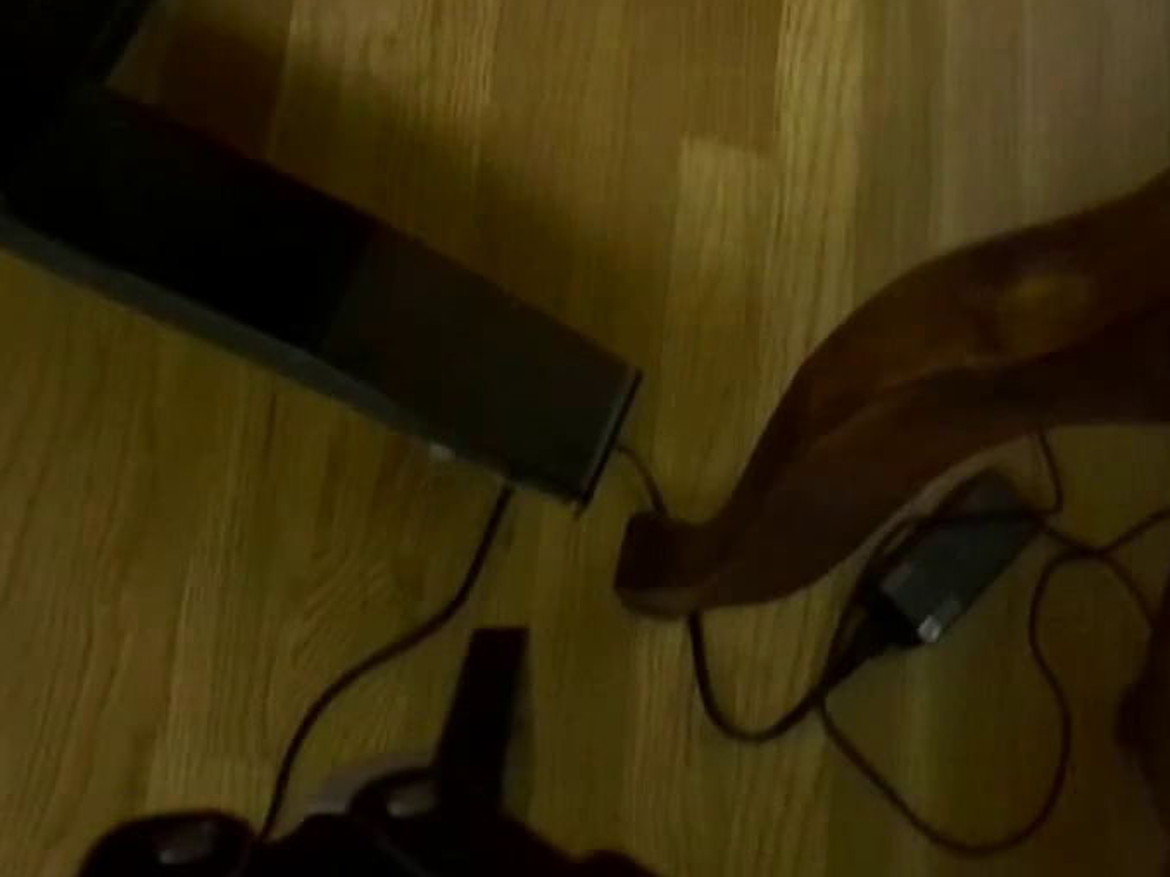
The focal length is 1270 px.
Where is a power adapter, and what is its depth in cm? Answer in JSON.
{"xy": [930, 579], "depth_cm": 70.9}
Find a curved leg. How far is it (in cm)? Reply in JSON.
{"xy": [1006, 342], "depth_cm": 29.8}
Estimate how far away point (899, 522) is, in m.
0.718
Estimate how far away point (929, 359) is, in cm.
32.5
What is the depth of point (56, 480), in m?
0.631
